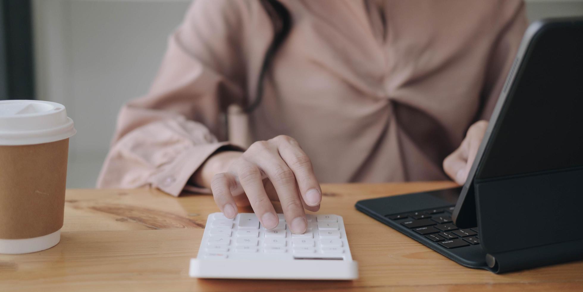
From the viewpoint of this photo, the white calculator near (x=273, y=250) is 44.6 cm away.
